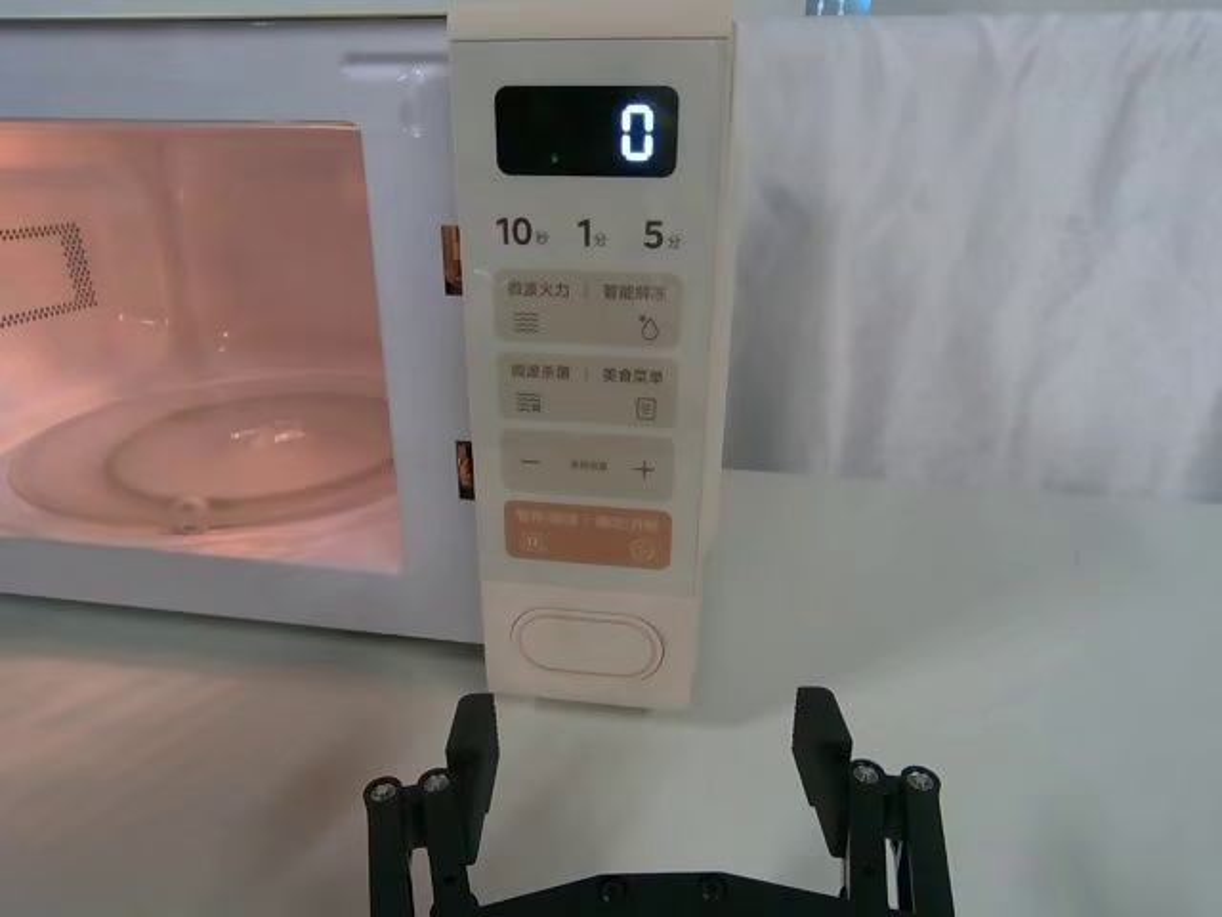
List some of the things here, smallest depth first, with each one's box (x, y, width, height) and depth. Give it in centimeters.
1. white microwave oven: [0, 2, 733, 703]; 24.5 cm
2. glass turntable plate: [10, 376, 385, 157]; 41.0 cm
3. white curtain: [726, 13, 496, 488]; 53.7 cm

